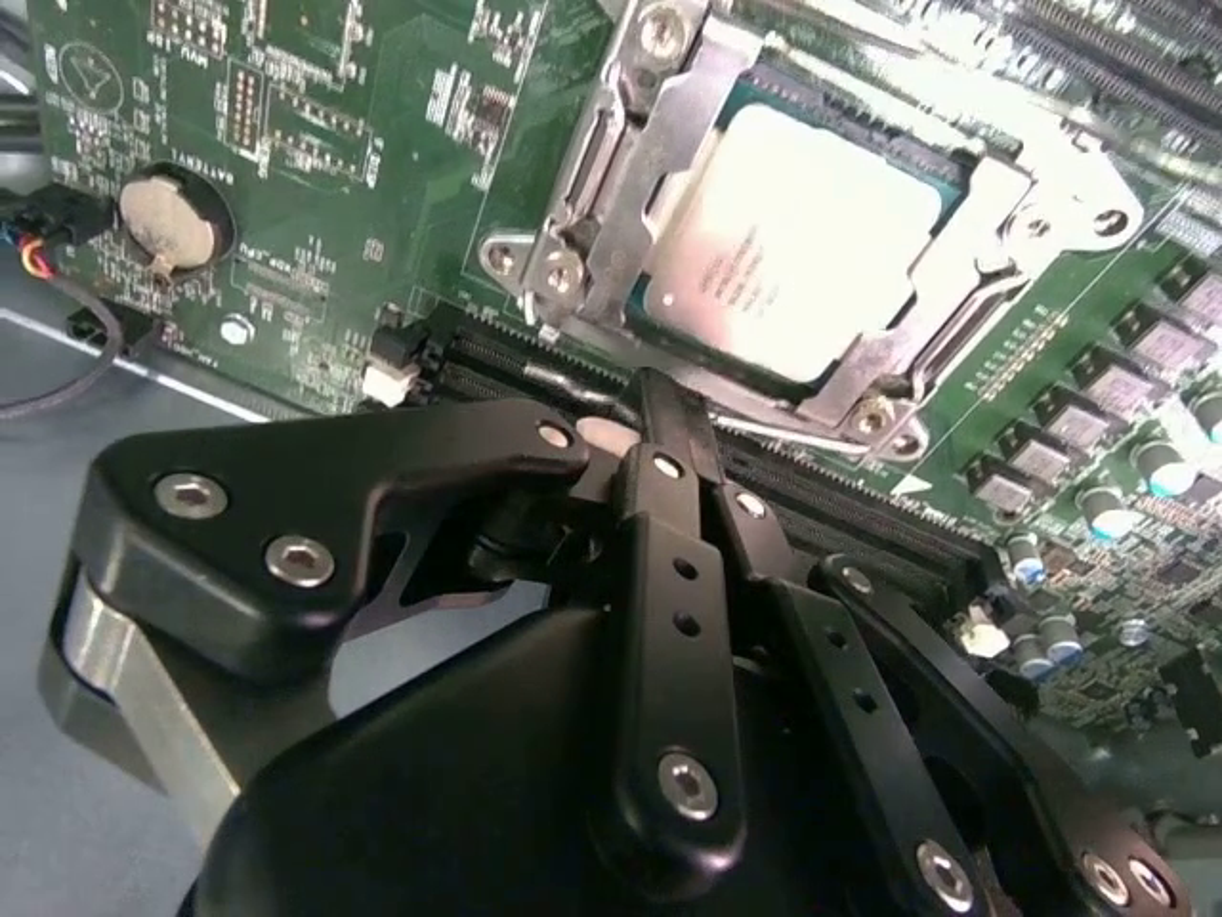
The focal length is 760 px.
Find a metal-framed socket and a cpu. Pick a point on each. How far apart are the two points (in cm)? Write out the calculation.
Metal-framed socket: at (571, 213), depth ≈ 13.8 cm
Cpu: at (802, 258), depth ≈ 13.5 cm
Gap in the image plane ≈ 4.2 cm
Depth gap = 13.8 - 13.5 = 0.3 cm
Distance = √(gap in the image plane² + depth gap²) = √(4.2² + 0.3²) = 4.2 cm
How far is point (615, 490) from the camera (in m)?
0.12
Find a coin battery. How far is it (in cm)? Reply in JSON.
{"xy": [170, 216], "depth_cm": 15.3}
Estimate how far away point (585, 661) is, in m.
0.08
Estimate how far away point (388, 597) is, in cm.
9.7
